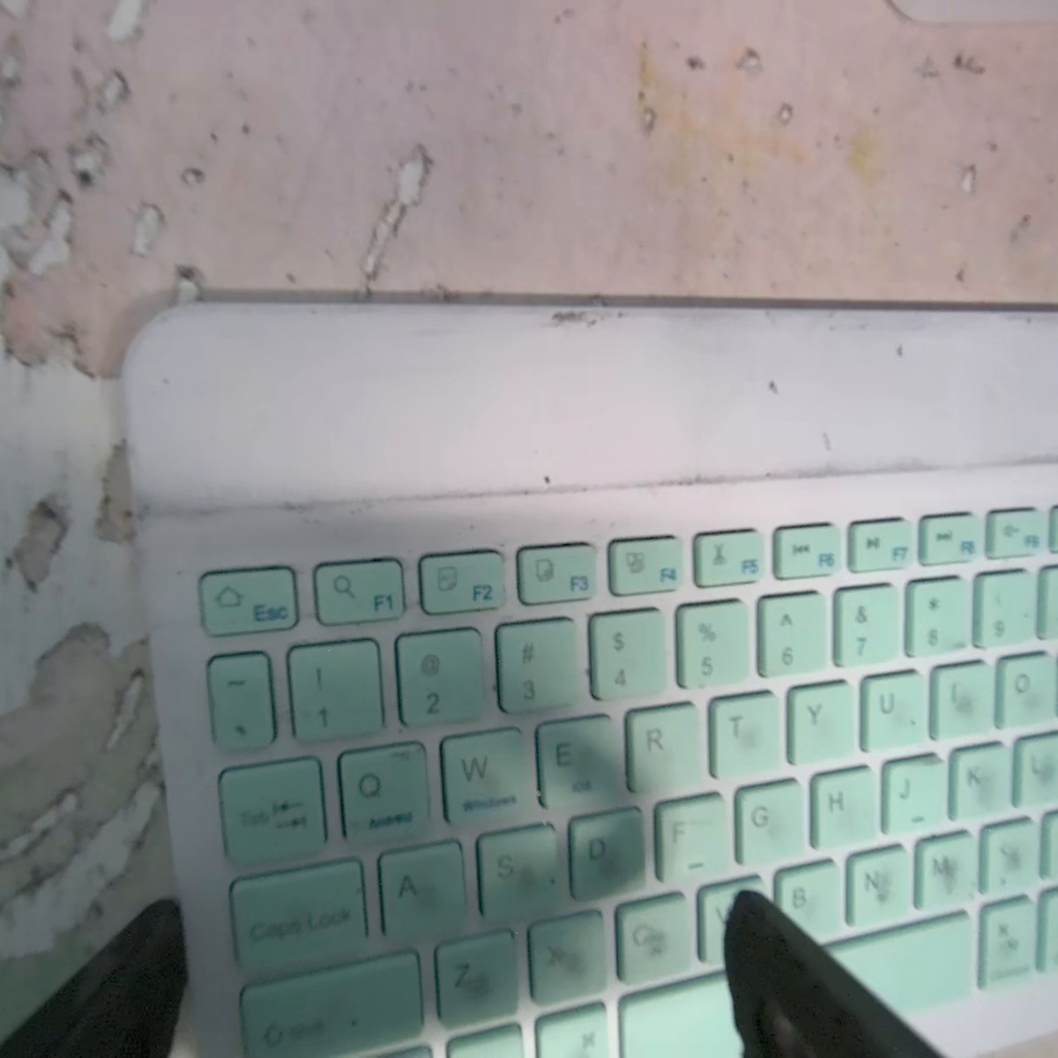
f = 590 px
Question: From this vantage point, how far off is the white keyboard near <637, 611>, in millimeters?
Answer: 101 millimeters

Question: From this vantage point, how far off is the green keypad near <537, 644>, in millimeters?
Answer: 97 millimeters

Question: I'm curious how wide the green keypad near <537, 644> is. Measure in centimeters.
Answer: 1.4 centimeters

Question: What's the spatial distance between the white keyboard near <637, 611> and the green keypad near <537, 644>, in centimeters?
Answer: 1.8 centimeters

